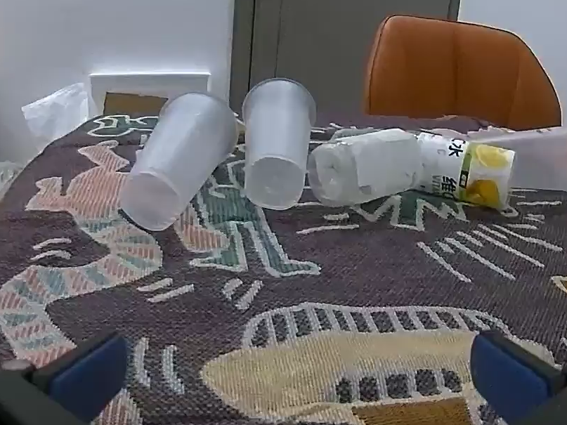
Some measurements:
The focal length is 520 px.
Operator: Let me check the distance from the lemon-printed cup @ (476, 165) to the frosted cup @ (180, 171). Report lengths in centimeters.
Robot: 27.0
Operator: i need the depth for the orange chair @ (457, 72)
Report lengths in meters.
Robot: 1.034
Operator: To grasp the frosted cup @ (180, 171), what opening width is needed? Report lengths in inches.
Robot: 2.3
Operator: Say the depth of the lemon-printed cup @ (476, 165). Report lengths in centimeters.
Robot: 47.5
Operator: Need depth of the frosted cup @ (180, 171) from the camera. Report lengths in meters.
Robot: 0.402
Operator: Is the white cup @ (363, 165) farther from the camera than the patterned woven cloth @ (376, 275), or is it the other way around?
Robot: white cup
